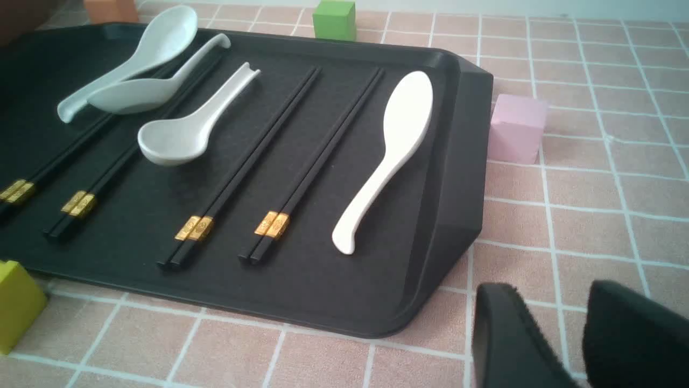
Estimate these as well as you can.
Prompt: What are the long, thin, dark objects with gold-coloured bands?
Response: Chopsticks

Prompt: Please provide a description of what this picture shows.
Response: The picture shows a black tray holding white spoons and dark chopsticks on a pinkish surface with a white grid, with several coloured blocks around it and dark gripper fingers at the lower right.

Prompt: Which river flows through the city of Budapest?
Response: The Danube

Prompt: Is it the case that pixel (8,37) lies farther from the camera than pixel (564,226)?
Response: yes

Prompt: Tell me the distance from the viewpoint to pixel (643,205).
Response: 33.5 centimeters

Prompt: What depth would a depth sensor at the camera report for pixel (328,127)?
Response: 41.4 centimeters

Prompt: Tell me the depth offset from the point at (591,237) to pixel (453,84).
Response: 9.2 centimeters

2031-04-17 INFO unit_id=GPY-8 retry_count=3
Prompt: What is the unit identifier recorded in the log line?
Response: GPY-8

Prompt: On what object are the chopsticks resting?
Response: The chopsticks are resting on a black tray.

